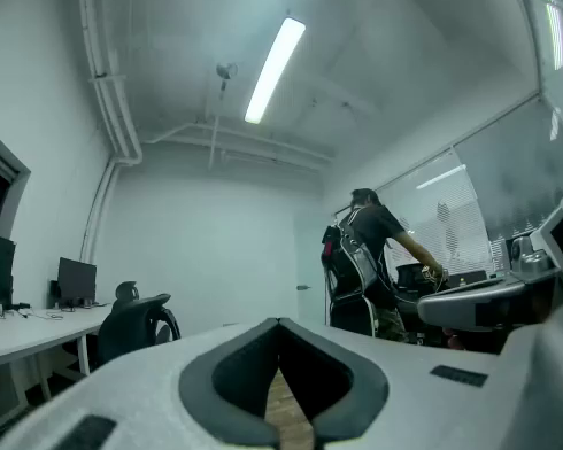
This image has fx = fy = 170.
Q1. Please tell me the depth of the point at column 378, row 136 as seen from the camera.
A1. about 2.69 m

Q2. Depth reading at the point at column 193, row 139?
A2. about 2.63 m

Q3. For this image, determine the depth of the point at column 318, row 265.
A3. about 3.14 m

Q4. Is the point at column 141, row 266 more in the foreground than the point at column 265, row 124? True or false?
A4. true

